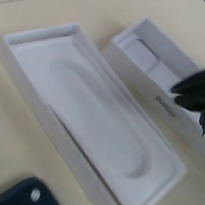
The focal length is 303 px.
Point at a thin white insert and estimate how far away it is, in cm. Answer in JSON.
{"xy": [94, 115], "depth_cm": 26.9}
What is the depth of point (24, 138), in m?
0.224
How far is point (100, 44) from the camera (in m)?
0.335
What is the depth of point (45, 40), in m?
0.294
